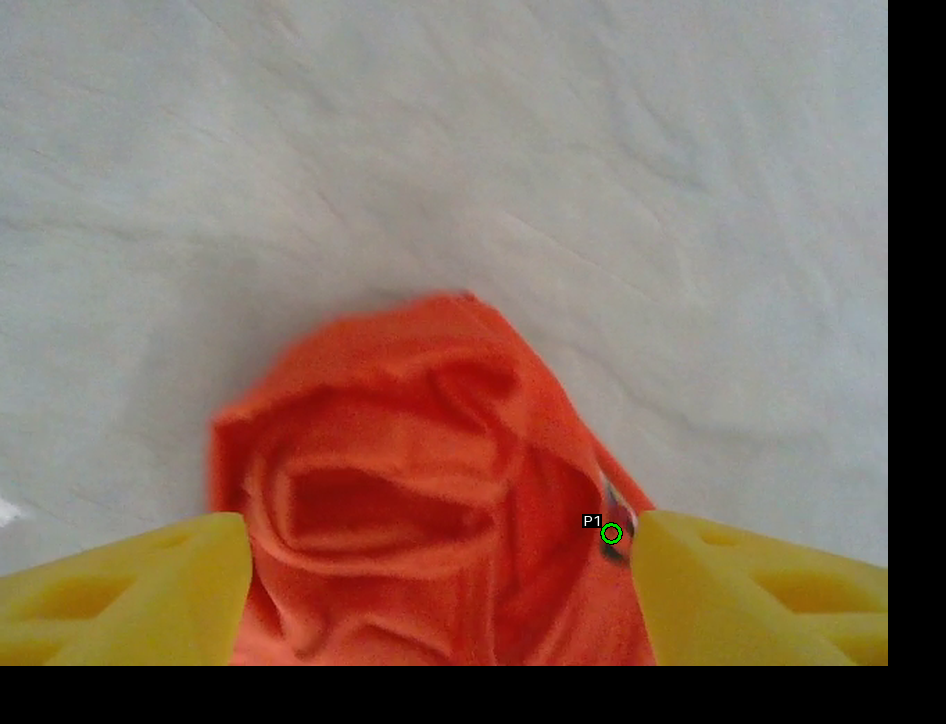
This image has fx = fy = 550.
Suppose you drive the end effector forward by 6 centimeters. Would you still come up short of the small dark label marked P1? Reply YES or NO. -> YES.
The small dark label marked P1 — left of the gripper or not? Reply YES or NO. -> NO.
